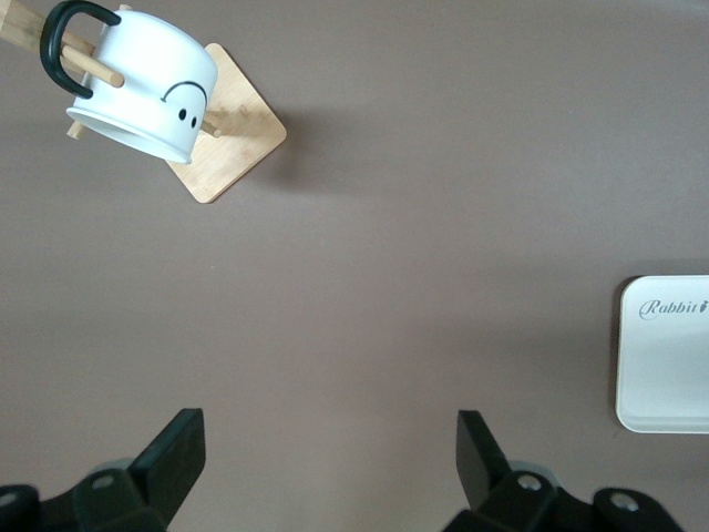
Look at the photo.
**Pixel x=424, y=360 and the cup @ x=145, y=95: which one is nearer to the camera? Reply in plain English.**
Pretty sure it's the cup @ x=145, y=95.

**How far into the scene is pixel x=564, y=409, counting from the camera? In meters, please. Reply in plain English.**
Somewhere near 0.608 metres.

**Pixel x=247, y=466 is how far from the camera? In meters, please. Reply in plain English.**
0.655 metres, roughly.

**From where this photo was taken, how far away is pixel x=249, y=80? In meters, please. Reply in plain English.**
It's roughly 0.588 metres from the lens.

**Report the depth value at pixel x=265, y=367. In meters, please. Reply in plain English.**
About 0.635 metres from the camera.

**camera to pixel x=336, y=340 distance pls
In meters, please. Reply in plain English.**
Its depth is about 0.622 metres.

